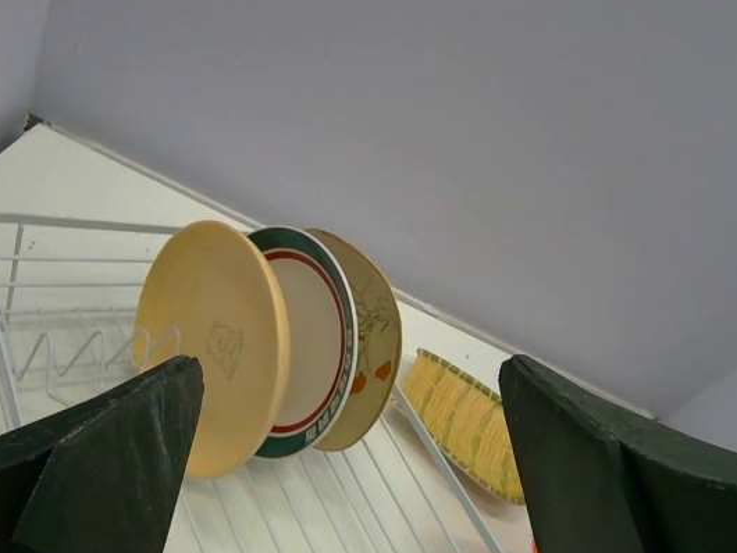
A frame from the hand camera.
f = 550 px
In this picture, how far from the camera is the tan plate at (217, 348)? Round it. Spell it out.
forty-two centimetres
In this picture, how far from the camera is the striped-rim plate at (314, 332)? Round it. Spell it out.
forty-five centimetres
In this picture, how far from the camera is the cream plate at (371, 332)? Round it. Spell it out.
forty-seven centimetres
